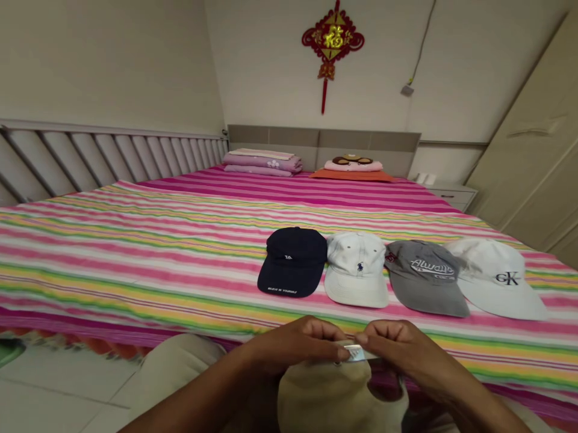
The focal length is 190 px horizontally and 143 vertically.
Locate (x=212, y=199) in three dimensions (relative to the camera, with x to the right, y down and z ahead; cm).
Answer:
(-39.5, -12.0, 104.8)

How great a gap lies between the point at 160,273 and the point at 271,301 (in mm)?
297

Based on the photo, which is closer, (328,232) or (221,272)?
(221,272)

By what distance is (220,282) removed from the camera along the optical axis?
474 mm

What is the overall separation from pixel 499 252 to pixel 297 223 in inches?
23.92

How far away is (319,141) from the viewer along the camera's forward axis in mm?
1963

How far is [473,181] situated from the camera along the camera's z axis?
1817 millimetres

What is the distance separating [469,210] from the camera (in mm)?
1893

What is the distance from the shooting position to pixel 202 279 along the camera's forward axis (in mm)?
483

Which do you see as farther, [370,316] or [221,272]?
[221,272]

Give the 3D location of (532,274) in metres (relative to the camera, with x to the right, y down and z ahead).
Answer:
(0.694, 0.218, 0.462)

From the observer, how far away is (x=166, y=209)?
0.900 m

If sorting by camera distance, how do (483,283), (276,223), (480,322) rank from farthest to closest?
1. (276,223)
2. (483,283)
3. (480,322)

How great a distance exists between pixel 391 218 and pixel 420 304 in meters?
0.546

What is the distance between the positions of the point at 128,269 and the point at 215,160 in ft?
6.171

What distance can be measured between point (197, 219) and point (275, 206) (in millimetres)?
354

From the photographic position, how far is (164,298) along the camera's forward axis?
1.465ft

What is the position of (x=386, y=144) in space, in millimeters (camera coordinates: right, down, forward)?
(1006, -981, 1867)

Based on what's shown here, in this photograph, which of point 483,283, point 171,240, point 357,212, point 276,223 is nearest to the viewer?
point 483,283

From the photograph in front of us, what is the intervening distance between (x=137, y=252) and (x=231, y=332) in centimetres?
40.9

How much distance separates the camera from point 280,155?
1.764m

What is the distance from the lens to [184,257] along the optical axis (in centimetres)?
55.9
